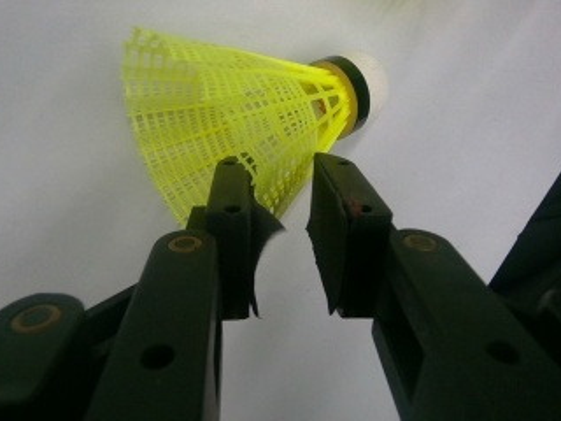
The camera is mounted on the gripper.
If I'm looking through this camera, how far away is the point at [370, 141]?
1. 15.5 cm
2. 54.4 cm
3. 29.0 cm
-> 1
From this vantage point, how far off is the point at [225, 207]?
1. 18.2 cm
2. 8.3 cm
-> 2
how far apart the point at [137, 227] and the point at [356, 149]
1. 8.8 cm
2. 12.9 cm
3. 19.0 cm
-> 1
Is the point at [353, 256] farther from the camera than the point at [356, 149]?
1. Yes
2. No
-> 2
Please tell me the depth of the point at [114, 171] as seen from the camera.
1. 22.7 cm
2. 12.1 cm
-> 2
